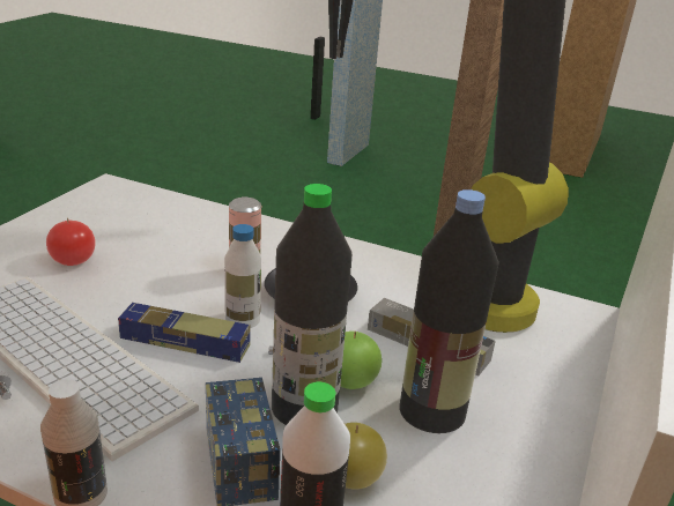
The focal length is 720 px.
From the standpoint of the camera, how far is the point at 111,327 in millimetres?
1063

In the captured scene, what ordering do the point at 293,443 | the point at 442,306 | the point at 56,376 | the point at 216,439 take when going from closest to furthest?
the point at 293,443 < the point at 216,439 < the point at 442,306 < the point at 56,376

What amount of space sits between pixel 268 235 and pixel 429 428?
0.575 m

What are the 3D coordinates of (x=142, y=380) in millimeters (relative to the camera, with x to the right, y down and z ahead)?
(-258, 170, 937)

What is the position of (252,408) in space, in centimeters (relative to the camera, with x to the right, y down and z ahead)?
(-9.7, 17.8, 81.3)

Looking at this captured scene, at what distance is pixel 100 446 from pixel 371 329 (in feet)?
1.560

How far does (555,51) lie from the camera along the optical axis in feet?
3.210

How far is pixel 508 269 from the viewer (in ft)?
3.613

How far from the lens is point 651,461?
426 millimetres

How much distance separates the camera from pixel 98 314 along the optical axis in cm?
109.0

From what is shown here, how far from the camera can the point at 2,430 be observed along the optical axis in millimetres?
858

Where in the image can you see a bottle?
[73,449]

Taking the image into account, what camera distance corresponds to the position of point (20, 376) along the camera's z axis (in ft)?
3.094

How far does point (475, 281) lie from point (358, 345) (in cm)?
20.8

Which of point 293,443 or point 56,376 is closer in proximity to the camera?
point 293,443

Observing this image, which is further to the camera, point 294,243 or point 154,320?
point 154,320

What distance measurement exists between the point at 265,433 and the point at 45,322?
0.441 m

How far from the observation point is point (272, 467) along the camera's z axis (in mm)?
769
